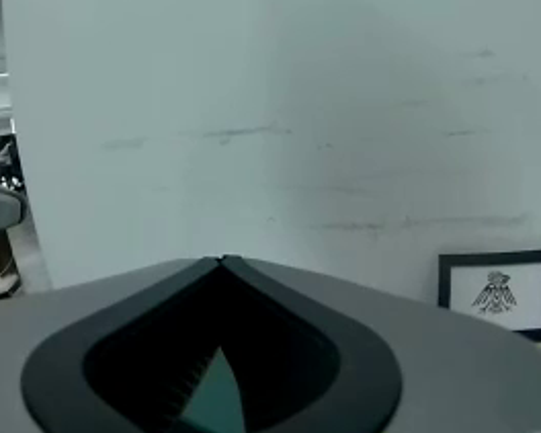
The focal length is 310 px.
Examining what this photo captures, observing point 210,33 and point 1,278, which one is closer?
point 210,33

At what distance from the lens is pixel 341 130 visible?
40.2 cm

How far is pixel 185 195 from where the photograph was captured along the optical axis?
1.893 ft

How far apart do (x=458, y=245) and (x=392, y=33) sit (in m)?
0.281

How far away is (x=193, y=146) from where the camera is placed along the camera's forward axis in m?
0.525

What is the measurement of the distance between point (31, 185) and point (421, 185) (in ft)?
3.872

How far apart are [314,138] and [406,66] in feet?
0.506

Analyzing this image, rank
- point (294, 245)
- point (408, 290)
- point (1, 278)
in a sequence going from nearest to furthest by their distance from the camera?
point (408, 290) < point (294, 245) < point (1, 278)

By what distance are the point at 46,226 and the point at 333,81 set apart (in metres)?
1.085

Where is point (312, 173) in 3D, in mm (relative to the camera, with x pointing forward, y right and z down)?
(445, 61, -60)

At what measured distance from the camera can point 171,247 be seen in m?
0.648

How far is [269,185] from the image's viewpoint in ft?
1.590

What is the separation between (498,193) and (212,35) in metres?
0.463

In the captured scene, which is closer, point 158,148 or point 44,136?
point 158,148

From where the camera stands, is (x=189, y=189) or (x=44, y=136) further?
(x=44, y=136)

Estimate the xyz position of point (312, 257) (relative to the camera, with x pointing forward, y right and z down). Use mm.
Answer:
(500, 65, 64)

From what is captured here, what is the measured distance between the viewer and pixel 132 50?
1.664 feet

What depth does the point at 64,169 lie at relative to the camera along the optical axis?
0.774 metres

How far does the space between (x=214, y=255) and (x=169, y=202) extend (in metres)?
0.137

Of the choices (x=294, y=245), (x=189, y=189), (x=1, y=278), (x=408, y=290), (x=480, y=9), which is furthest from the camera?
(x=1, y=278)

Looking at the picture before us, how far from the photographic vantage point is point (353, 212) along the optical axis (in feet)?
1.450

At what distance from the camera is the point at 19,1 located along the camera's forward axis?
0.654 m

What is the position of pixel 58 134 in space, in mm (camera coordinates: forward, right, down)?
(738, -602, -200)
